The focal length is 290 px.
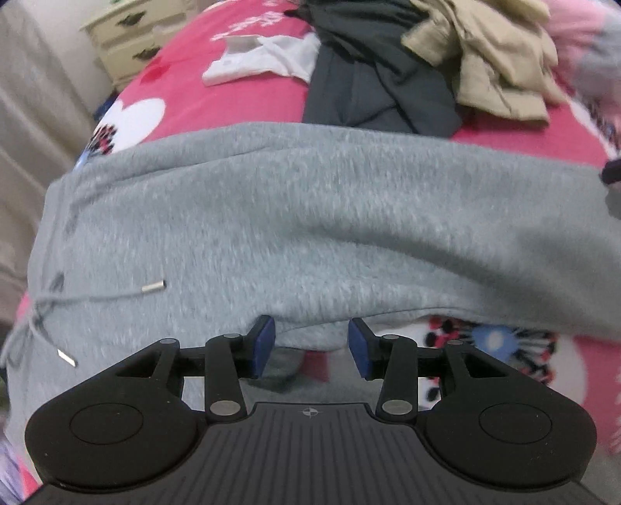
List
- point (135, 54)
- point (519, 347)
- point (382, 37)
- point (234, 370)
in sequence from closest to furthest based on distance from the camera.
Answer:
point (234, 370) < point (519, 347) < point (382, 37) < point (135, 54)

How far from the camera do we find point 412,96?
0.251 m

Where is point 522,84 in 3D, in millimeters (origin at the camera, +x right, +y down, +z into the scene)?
(254, -208, 235)

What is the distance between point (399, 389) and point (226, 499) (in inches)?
2.08

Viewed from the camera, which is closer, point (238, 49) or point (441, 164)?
point (441, 164)

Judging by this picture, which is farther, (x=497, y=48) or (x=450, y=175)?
(x=497, y=48)

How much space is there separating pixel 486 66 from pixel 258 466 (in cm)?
34.9

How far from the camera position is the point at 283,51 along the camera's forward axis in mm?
301

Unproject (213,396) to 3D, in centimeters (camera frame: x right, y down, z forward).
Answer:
(-2.6, 3.7, 6.7)

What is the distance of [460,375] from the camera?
0.241 feet

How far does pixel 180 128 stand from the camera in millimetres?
277

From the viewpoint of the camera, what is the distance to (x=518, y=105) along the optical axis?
8.97 inches

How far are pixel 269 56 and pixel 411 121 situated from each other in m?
0.199

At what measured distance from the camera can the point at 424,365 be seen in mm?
93

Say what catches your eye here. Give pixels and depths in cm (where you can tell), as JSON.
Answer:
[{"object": "pink flowered bedspread", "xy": [207, 53], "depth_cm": 34.6}, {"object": "cream dresser", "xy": [128, 35]}, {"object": "beige garment", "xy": [496, 58], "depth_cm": 22.0}]

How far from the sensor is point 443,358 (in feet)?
0.296

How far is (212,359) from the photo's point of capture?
0.086m

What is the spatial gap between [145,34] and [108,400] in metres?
1.282
